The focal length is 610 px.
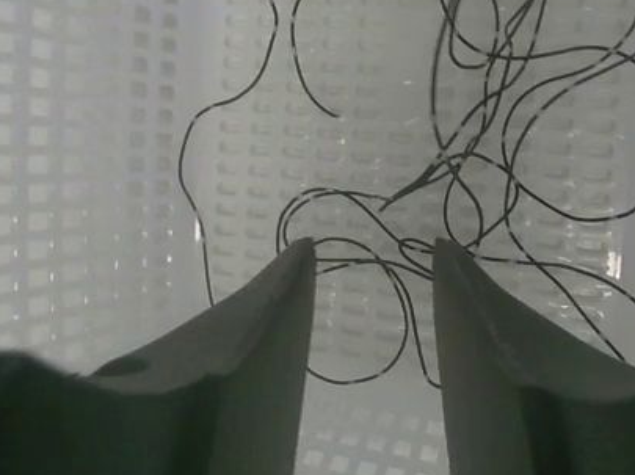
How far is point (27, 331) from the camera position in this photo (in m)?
0.232

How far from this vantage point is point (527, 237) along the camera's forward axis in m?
0.236

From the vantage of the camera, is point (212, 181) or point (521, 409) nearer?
point (521, 409)

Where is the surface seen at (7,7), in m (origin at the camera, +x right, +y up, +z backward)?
(-0.105, 0.078, -0.210)

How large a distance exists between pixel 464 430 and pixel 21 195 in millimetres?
183

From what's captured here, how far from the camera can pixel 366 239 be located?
0.855 ft

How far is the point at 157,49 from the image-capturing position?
0.859 ft

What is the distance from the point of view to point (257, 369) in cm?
8.5

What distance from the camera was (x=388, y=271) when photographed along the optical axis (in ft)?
0.849

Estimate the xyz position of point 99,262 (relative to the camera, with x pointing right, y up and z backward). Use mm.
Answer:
(-87, -9, -255)

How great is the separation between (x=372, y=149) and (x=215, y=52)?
0.280 feet

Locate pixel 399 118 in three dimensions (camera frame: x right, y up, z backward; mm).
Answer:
(34, 49, -249)

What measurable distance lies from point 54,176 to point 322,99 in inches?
4.28

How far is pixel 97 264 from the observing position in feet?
0.833

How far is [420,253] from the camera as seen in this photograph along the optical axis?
25.3 centimetres

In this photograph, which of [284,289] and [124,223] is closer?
[284,289]

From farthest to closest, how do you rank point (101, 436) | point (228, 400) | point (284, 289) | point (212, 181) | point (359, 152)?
1. point (212, 181)
2. point (359, 152)
3. point (284, 289)
4. point (228, 400)
5. point (101, 436)

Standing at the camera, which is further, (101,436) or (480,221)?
(480,221)

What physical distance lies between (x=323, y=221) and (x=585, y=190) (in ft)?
0.356

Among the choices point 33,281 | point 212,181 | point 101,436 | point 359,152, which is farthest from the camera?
point 212,181

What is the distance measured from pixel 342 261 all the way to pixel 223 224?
0.059 m

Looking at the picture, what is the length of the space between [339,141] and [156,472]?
213 millimetres

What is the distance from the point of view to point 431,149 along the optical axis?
24.6cm
